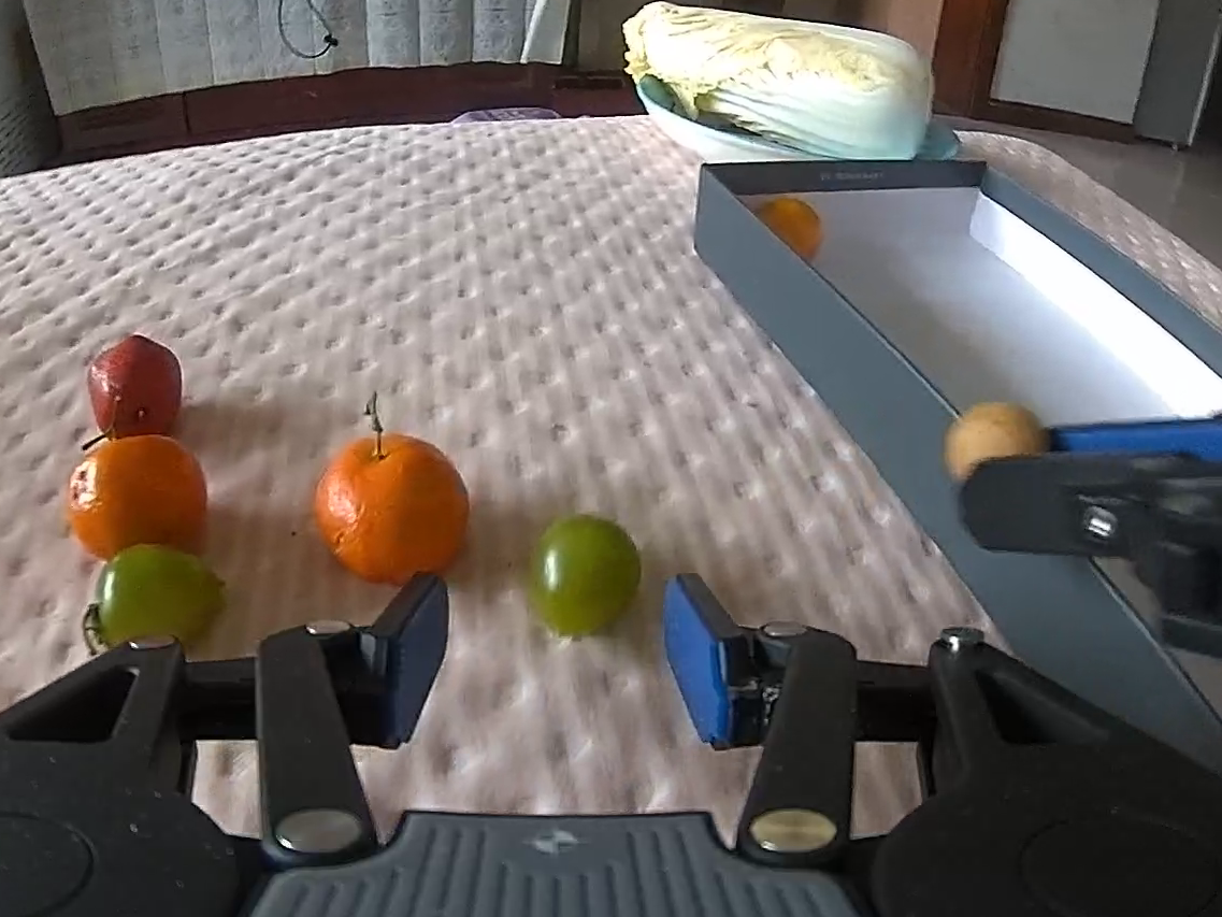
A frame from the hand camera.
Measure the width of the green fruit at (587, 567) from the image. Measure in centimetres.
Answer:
2.6 centimetres
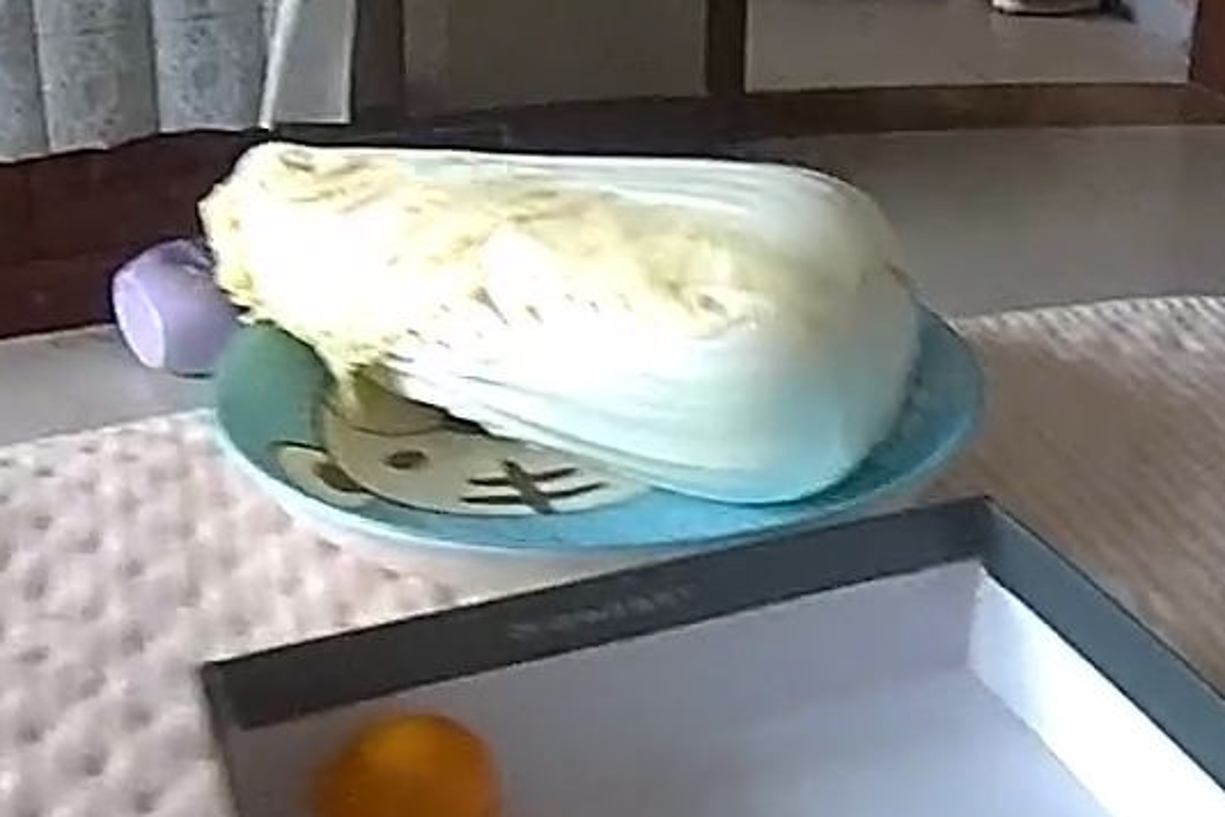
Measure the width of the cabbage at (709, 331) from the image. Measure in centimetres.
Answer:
7.4 centimetres
